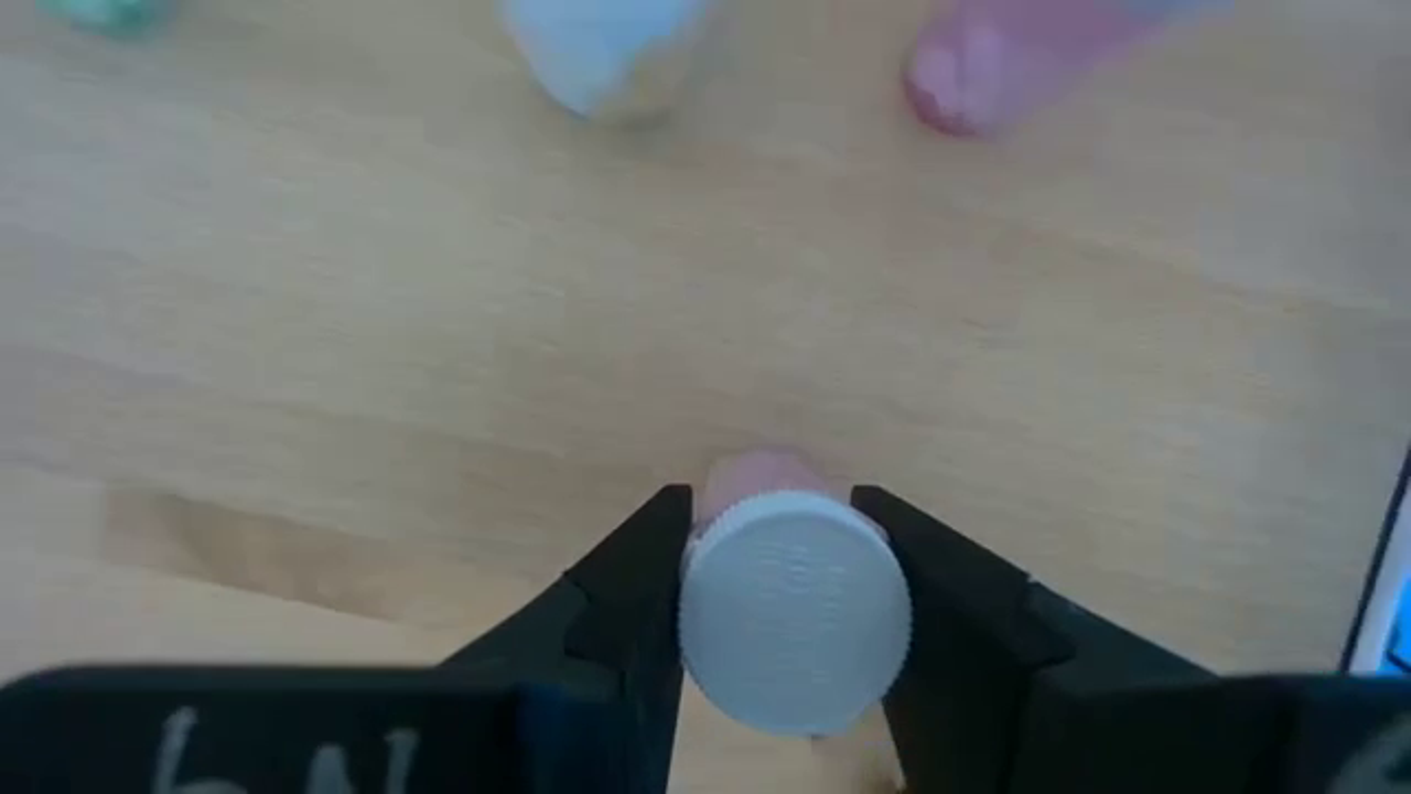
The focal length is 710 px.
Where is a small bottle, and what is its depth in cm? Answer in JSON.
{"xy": [796, 612], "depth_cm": 7.6}
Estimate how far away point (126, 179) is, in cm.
13.4
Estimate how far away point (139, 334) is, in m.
0.136
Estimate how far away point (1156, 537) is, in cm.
14.8
